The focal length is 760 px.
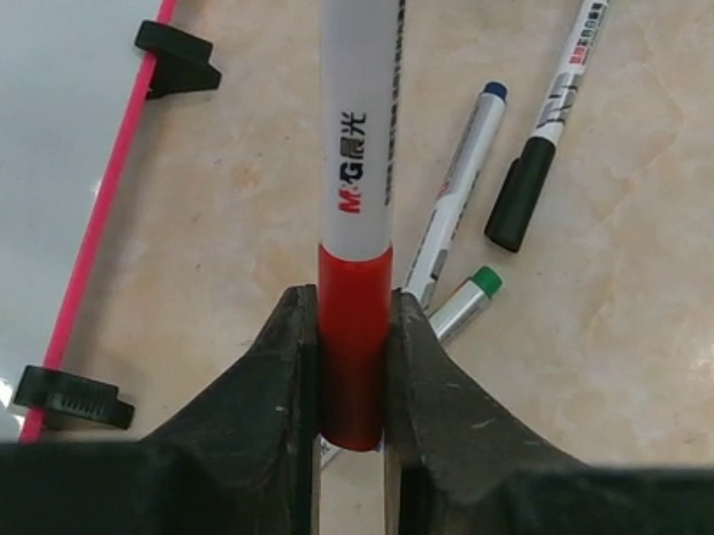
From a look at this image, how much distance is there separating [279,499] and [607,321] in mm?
192

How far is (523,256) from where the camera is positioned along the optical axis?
0.253 metres

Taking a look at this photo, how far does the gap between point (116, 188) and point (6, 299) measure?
7.7cm

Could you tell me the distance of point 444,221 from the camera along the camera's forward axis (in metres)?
0.250

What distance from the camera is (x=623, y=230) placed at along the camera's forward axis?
247mm

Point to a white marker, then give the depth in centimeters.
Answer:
[362, 146], 9.4 centimeters

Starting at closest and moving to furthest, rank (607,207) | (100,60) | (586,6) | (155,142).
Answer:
(607,207)
(586,6)
(100,60)
(155,142)

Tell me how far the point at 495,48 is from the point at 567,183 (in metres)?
0.069

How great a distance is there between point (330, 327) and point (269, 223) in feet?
0.591

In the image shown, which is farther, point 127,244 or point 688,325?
point 127,244

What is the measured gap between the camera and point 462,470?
7.4 cm

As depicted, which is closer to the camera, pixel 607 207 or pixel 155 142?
pixel 607 207

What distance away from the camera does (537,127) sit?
262 mm

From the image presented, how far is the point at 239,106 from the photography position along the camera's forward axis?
0.321 m

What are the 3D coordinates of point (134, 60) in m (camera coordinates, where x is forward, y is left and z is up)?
(0.310, 0.093, 0.086)

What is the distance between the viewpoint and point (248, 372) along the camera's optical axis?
10.5cm

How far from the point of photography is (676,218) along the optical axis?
24.4 centimetres

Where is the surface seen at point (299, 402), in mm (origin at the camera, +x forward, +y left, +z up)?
(99, 7, -17)
